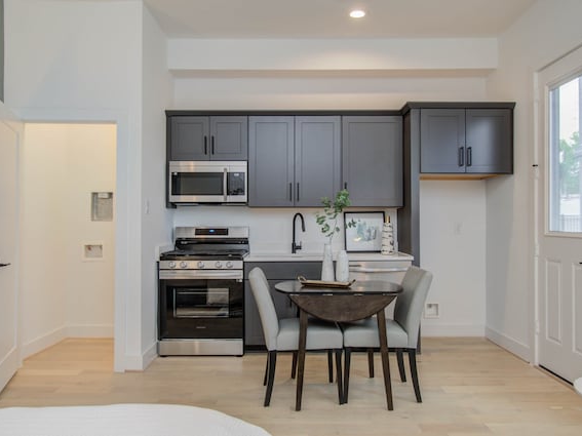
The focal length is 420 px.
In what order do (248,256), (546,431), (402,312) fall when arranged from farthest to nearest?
(248,256) → (402,312) → (546,431)

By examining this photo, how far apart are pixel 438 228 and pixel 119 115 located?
129 inches

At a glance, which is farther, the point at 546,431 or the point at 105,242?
the point at 105,242

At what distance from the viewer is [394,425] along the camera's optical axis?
2.51 metres

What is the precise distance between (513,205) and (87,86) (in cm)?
389

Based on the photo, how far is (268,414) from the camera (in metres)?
2.66

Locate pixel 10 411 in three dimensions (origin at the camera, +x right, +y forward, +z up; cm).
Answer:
(-83, 125, -57)

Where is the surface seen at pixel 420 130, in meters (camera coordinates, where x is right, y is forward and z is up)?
(1.22, 3.99, 0.82)

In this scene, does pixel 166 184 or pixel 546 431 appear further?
pixel 166 184

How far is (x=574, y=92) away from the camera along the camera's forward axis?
10.2ft

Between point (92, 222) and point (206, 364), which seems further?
point (92, 222)

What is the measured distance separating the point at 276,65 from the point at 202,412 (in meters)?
3.68

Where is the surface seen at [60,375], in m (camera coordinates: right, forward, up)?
(-1.84, 3.36, -1.26)

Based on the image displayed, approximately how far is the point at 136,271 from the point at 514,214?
11.1ft

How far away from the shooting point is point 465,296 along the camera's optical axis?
4466 mm

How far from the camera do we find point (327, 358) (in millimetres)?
3467

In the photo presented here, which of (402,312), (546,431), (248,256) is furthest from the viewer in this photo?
(248,256)

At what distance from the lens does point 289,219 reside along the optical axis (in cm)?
452

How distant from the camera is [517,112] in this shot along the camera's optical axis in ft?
12.7

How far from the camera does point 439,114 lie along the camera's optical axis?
3.99 metres

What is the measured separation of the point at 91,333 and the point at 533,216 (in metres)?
4.42

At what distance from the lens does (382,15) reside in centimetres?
375

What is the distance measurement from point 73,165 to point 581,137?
4630mm
